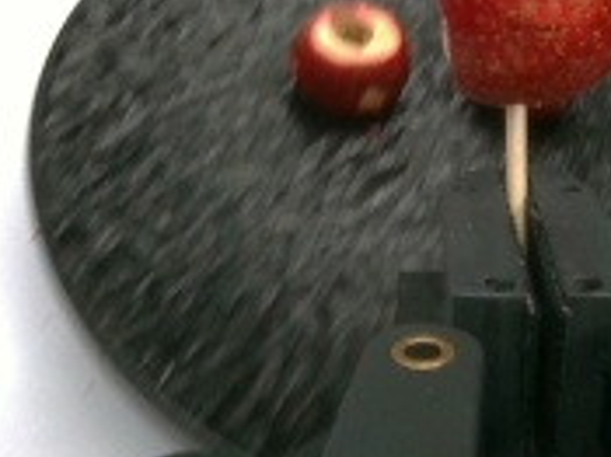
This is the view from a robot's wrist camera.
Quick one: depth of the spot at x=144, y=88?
18.3 centimetres or so.
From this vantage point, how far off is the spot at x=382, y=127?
I'd estimate 19.0 centimetres.
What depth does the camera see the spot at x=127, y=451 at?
The depth is 15.4 centimetres.
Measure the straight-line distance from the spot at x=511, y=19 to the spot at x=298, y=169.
Straight line: 11.2 centimetres.
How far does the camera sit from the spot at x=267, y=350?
The spot at x=267, y=350 sits about 14.6 centimetres away.
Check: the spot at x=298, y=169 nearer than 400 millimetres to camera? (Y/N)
Y
